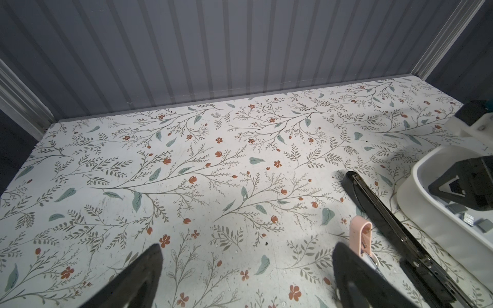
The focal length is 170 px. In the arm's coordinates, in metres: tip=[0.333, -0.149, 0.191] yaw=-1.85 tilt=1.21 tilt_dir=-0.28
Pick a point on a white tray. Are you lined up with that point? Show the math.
White tray: at (437, 161)
Where the gripper would land if lowered straight down: (245, 296)
Gap right in the picture ~ 0.340 m
Gap up in the picture ~ 0.169 m
Picture right, in the arm's axes = (cos(yaw), sin(yaw)) = (cos(-1.85), sin(-1.85)) = (-0.276, -0.961)
Picture up, in the arm's axes = (-sin(yaw), cos(yaw)) = (0.961, -0.276)
Move = gap right * picture right + gap up * picture up = 0.340 * (-0.276, -0.961) + 0.169 * (0.961, -0.276) = (0.069, -0.373) m
Target = tip + move = (0.333, -0.149) + (0.069, -0.373) = (0.402, -0.522) m
Length of the move = sqrt(0.069**2 + (-0.373)**2) = 0.379 m
Lined up (within 0.02 m)? 0.379 >= 0.02, so no
